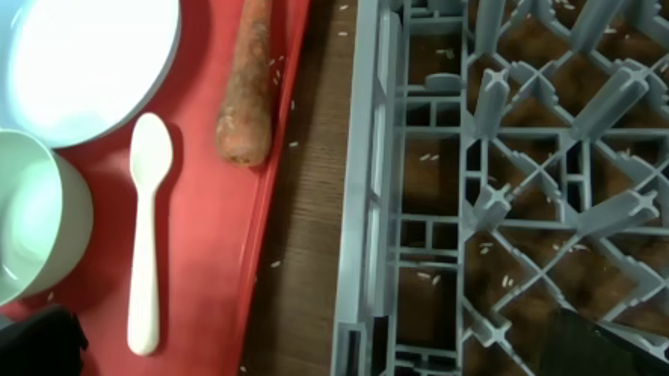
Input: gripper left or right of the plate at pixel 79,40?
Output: Right
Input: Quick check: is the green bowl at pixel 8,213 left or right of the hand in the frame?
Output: Left
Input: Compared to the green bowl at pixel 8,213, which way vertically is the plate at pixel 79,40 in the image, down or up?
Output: Up
